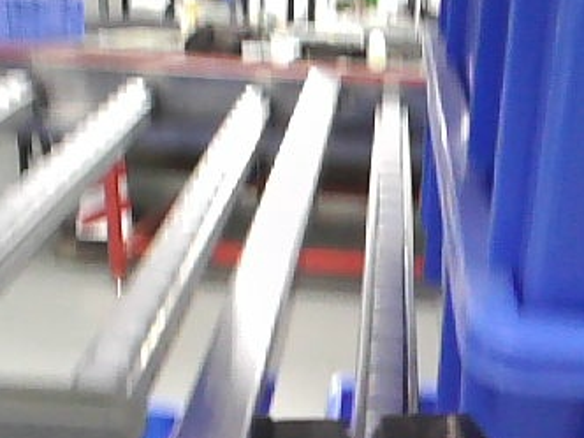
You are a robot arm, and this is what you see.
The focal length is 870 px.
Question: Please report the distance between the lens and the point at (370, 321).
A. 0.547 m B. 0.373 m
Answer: A

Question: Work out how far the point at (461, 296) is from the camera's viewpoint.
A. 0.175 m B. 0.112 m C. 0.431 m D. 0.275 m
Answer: D

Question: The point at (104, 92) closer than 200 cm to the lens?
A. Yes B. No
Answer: A

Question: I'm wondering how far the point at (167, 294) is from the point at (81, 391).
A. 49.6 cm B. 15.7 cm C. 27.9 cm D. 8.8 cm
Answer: B

